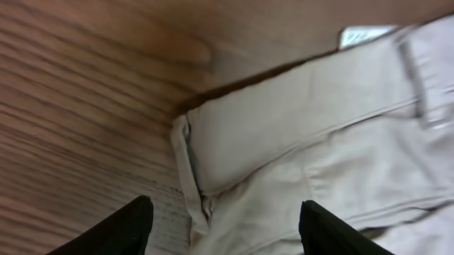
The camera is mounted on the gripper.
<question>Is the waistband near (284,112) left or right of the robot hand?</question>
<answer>right</answer>
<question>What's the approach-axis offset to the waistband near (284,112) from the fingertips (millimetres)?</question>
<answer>44 millimetres</answer>
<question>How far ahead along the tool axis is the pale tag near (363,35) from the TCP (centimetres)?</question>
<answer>6.8 centimetres</answer>
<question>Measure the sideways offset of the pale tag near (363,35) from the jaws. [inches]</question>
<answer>3.0 inches to the right</answer>
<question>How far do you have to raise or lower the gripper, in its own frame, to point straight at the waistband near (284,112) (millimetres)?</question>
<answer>25 millimetres up</answer>
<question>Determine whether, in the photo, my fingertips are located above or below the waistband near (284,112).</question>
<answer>below</answer>
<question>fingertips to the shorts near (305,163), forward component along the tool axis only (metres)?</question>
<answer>0.038 metres</answer>
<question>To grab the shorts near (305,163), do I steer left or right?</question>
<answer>right</answer>
